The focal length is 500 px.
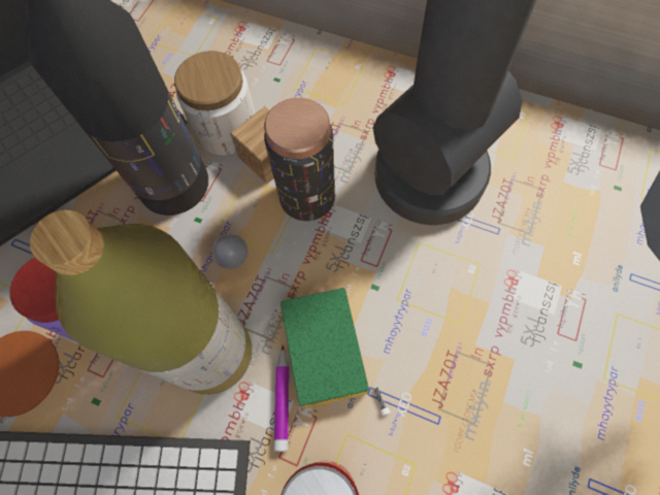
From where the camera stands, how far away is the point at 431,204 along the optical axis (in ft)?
1.841

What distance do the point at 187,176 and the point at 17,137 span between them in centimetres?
26.0

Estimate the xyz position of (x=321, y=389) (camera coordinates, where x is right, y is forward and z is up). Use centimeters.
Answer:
(-0.9, 48.8, -13.8)

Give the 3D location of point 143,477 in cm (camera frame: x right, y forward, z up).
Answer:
(-17.8, 47.9, -22.0)

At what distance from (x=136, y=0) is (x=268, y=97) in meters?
0.272

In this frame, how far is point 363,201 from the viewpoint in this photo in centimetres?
60.4

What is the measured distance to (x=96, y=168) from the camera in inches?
24.32

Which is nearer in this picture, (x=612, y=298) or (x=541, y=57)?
(x=612, y=298)

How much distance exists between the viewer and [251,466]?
1.627 ft

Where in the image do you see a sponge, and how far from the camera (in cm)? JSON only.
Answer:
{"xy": [324, 348], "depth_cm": 50.4}

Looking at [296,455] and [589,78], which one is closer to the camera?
[296,455]

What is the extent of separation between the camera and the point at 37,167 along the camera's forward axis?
0.621 m

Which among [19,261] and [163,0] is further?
[163,0]

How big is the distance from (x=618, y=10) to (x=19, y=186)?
2.436 ft

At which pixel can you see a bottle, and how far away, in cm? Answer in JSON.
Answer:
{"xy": [141, 302], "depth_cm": 29.4}

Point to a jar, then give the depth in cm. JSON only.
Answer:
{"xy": [301, 157], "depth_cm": 46.8}

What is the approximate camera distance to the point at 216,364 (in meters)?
0.432

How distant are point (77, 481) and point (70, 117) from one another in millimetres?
436

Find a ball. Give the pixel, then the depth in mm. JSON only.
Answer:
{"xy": [230, 251], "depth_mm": 543}

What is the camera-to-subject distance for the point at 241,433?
1.666 feet

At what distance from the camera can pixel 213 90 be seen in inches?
21.48
